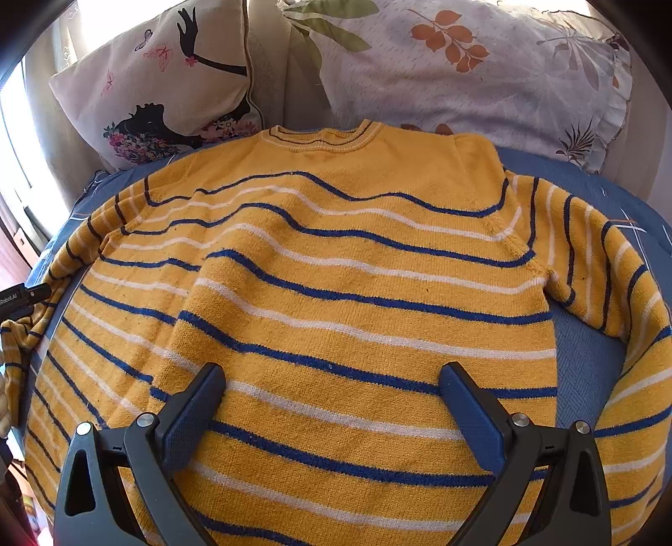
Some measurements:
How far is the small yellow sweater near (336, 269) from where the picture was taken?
143 mm.

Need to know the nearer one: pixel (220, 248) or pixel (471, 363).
Pixel (471, 363).

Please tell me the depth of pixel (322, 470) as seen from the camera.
86 mm.

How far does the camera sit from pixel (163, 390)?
92 mm.

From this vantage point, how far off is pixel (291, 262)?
148 mm.

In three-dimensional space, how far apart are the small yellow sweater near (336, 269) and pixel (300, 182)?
79 mm.

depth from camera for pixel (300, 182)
177 mm.

